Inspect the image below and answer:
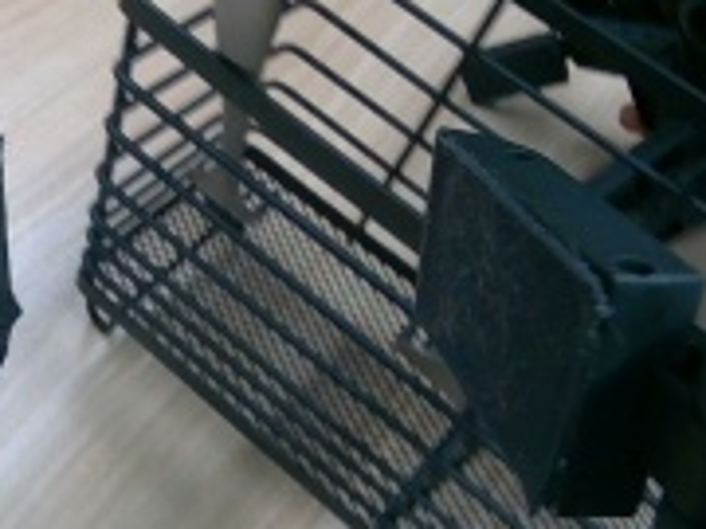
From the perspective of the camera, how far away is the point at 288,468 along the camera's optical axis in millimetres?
256

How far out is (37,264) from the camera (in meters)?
0.266

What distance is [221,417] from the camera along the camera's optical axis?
0.259 meters

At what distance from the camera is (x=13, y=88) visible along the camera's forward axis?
30.6cm

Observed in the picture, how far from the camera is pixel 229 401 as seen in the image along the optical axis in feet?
0.856

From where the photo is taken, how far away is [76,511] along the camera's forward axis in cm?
22.6

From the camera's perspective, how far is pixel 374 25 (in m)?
0.420

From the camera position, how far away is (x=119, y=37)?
0.344 meters

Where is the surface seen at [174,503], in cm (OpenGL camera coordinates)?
(-5.1, -6.8, -23.9)

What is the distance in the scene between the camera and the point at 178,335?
0.270 metres
